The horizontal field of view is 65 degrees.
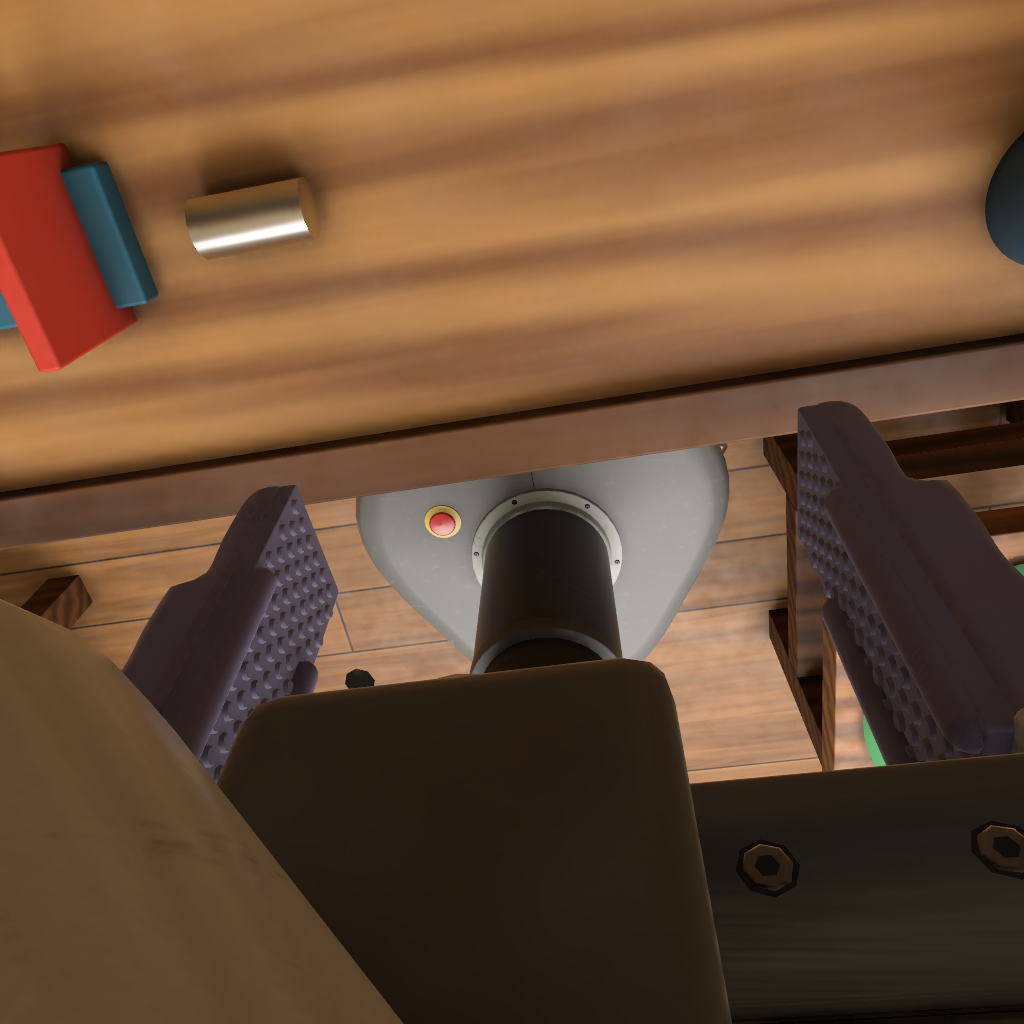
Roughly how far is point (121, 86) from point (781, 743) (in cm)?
152.2

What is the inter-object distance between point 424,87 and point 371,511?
734 mm

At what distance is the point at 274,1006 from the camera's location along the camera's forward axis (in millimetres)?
25

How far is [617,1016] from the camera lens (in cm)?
3.6

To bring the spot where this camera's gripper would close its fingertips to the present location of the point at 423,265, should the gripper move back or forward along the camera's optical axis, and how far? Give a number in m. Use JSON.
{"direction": "forward", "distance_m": 0.209}

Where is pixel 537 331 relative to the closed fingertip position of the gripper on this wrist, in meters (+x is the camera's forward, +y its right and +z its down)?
(0.222, 0.005, -0.085)

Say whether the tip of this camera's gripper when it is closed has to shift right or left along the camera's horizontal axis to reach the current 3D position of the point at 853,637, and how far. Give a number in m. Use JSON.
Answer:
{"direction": "right", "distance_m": 0.046}

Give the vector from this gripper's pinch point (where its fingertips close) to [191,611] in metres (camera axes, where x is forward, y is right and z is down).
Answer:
(-0.033, -0.057, 0.017)

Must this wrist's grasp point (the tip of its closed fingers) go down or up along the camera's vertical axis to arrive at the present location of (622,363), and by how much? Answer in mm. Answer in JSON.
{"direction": "up", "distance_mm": 71}

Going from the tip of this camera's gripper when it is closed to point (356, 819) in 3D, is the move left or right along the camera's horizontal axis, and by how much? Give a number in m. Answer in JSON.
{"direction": "left", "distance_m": 0.017}

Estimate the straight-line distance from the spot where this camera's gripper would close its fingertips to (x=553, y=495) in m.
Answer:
0.84

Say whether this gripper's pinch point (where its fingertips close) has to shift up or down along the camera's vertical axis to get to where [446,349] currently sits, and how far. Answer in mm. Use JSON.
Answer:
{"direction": "up", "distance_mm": 77}

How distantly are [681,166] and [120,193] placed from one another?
0.25 metres

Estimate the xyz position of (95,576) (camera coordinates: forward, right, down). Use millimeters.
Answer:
(1408, -732, 113)

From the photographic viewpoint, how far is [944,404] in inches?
15.00

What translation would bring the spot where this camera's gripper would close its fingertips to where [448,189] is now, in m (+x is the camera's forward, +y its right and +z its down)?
(0.193, -0.035, -0.141)

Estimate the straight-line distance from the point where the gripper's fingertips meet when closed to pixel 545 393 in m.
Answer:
0.24

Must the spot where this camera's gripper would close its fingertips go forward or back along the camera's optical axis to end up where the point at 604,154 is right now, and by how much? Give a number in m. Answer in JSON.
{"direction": "forward", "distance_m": 0.185}

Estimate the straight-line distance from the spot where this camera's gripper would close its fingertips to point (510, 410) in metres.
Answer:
0.25

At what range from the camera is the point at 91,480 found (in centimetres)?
42.3
